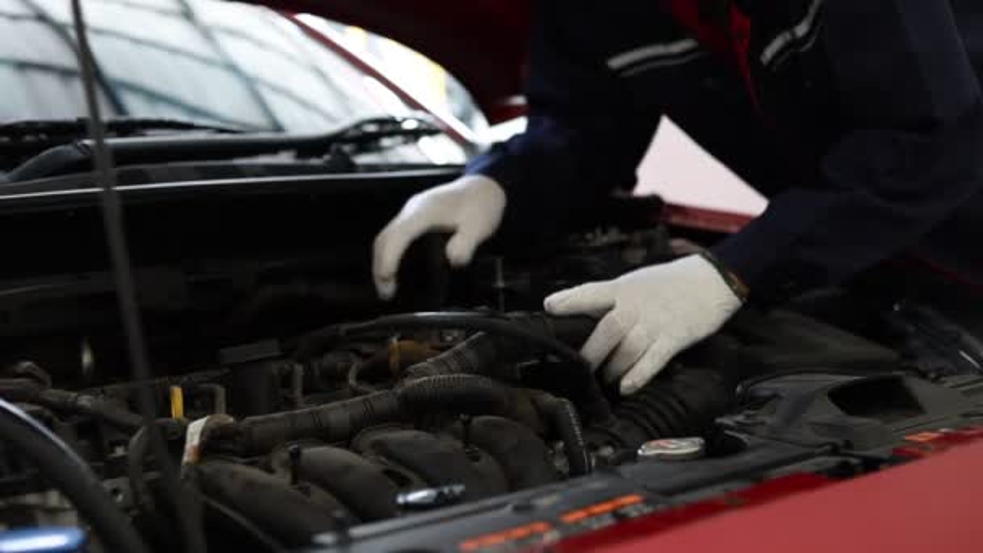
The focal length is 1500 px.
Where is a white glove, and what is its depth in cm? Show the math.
Position in the image: (649, 316)
Opposite edges: (584, 345), (731, 290)
Apparent size = √((731 - 584)² + (345 - 290)²) = 157 px
Actual size ≈ 17.2 cm
Depth = focal length · actual size / apparent size = 1500 · 17.2 / 157 = 164.3 cm
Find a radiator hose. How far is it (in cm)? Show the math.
Position in the image: (364, 411)
Opposite edges: (212, 437), (506, 388)
Apparent size = √((506 - 212)² + (437 - 388)²) = 298 px
Actual size ≈ 28.1 cm
Depth = focal length · actual size / apparent size = 1500 · 28.1 / 298 = 141.4 cm
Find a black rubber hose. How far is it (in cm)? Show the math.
Position in the image: (492, 325)
Opposite edges: (301, 338), (589, 364)
Apparent size = √((589 - 301)² + (364 - 338)²) = 289 px
Actual size ≈ 29.5 cm
Depth = focal length · actual size / apparent size = 1500 · 29.5 / 289 = 153.1 cm
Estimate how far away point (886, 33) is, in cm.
165.2
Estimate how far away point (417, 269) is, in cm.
190.5
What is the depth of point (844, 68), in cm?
169.1
